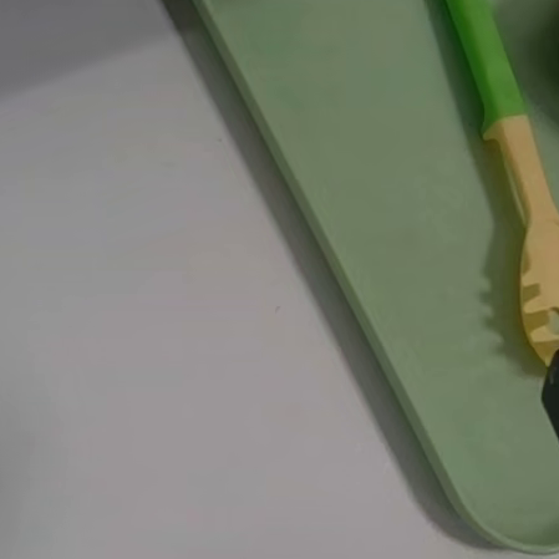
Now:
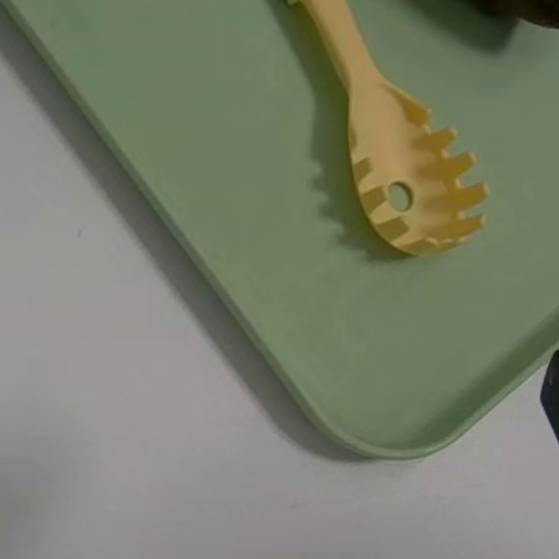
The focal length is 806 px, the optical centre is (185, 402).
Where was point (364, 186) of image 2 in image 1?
[529, 307]
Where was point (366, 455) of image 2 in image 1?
[498, 544]
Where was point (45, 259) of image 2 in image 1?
[243, 323]
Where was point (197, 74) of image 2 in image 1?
[396, 187]
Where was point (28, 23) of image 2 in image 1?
[264, 124]
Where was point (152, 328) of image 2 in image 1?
[325, 398]
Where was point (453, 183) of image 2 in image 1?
out of view
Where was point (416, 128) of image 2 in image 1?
out of view
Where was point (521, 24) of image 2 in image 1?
out of view
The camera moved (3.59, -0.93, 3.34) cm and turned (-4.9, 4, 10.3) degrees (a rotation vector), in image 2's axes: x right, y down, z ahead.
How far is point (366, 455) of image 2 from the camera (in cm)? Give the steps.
Same point in image 1: (498, 544)
Lens distortion: small
With the camera's turn undone = (498, 544) rotated by (4.9, -4, -10.3) degrees = (446, 420)
Parallax in x = 446 - 366 = 80 px
Pixels from centre = 446 - 185 = 261 px
Depth = (focal length * move right - pixels from centre * move ahead) / parallax = (806 * 3.59 - 261 * 3.34) / 80 = (2893.54 - 871.74) / 80 = 2021.8 / 80 = 25.3 cm
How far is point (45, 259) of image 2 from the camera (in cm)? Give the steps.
Same point in image 1: (243, 323)
Lens distortion: small
With the camera's turn undone = (243, 323) rotated by (4.9, -4, -10.3) degrees = (166, 249)
Parallax in x = 166 - 45 = 121 px
Pixels from centre = 166 - 185 = -19 px
Depth = (focal length * move right - pixels from centre * move ahead) / parallax = (806 * 3.59 - (-19) * 3.34) / 121 = (2893.54 - (-63.46)) / 121 = 2957 / 121 = 24.4 cm
